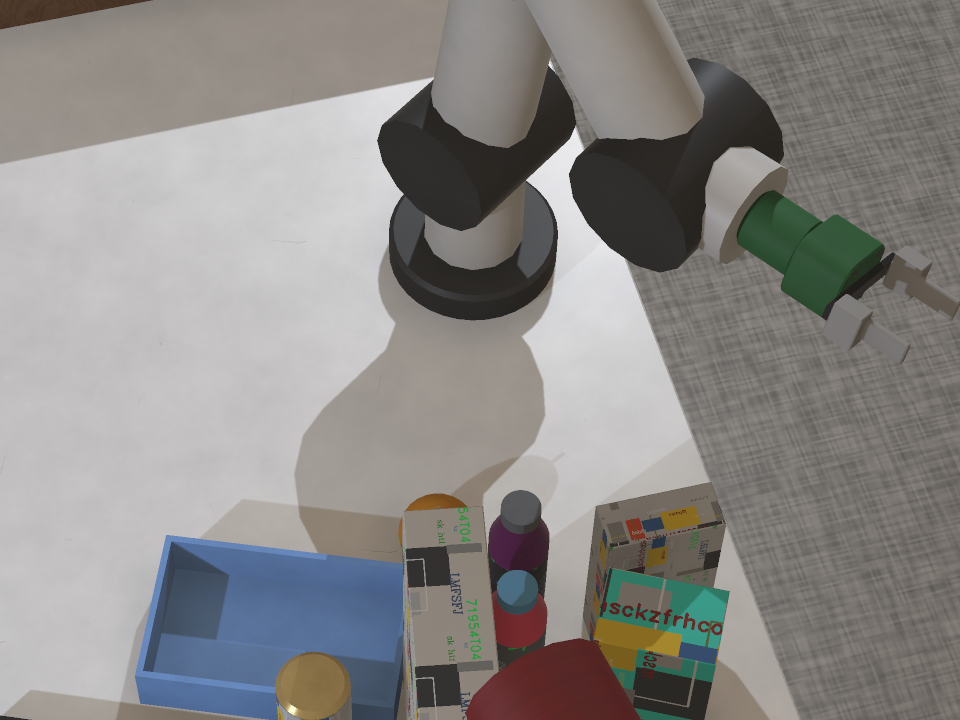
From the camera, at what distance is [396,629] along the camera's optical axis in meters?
2.005

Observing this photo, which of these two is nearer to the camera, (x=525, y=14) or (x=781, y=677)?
(x=525, y=14)

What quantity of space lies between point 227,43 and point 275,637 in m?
0.600

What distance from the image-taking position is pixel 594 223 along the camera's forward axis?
191.7cm

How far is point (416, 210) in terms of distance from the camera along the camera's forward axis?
2187 mm

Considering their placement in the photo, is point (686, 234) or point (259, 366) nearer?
point (686, 234)

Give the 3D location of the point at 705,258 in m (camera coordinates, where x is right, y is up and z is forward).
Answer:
(0.255, 0.115, 2.952)

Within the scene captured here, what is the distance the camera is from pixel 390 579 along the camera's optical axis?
2000 millimetres

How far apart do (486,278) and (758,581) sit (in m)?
0.707

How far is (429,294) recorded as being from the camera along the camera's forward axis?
2.150 m

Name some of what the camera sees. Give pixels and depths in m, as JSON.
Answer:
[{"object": "bottle", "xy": [519, 539], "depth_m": 1.919}]

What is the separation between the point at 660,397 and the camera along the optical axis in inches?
83.90

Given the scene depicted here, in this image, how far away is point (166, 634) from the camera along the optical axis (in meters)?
1.998

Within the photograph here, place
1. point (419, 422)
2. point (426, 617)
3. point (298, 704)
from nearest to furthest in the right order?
point (426, 617) → point (298, 704) → point (419, 422)

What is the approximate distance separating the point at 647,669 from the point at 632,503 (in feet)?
0.406

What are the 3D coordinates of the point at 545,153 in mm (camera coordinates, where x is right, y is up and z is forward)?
(52, 163, 2061)

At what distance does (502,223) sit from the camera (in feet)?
6.933

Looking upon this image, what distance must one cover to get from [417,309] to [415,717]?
0.528 meters
